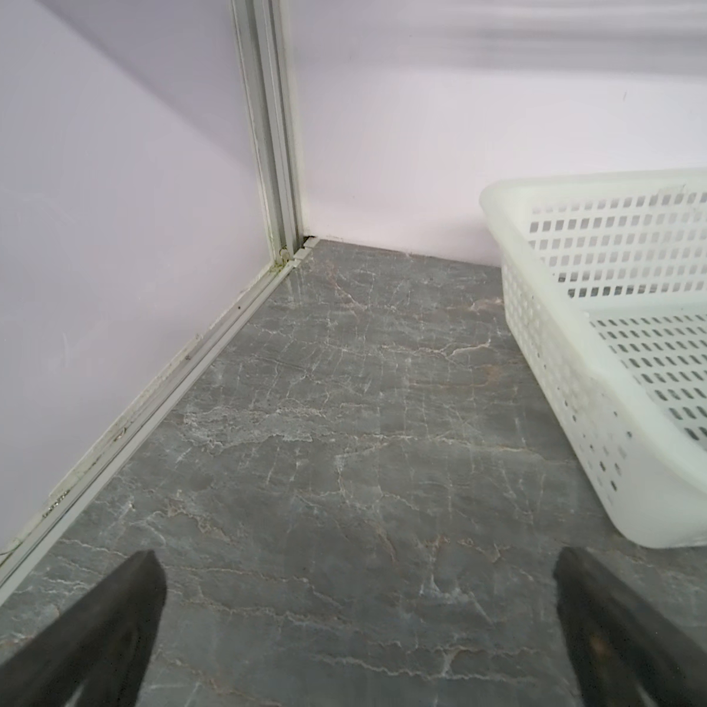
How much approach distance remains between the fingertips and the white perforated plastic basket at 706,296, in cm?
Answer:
26.8 centimetres
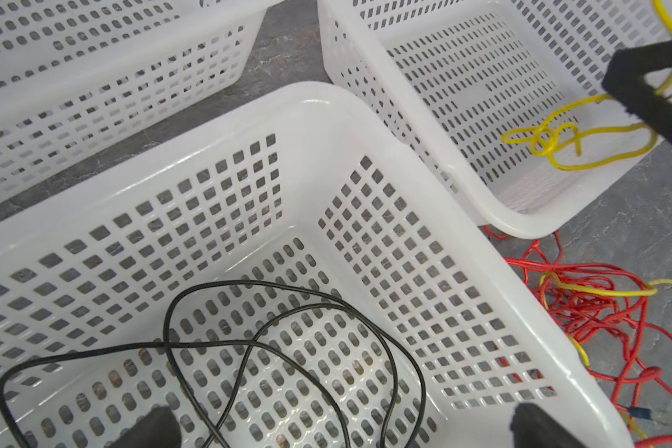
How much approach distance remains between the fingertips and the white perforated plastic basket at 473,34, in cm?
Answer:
39.2 centimetres
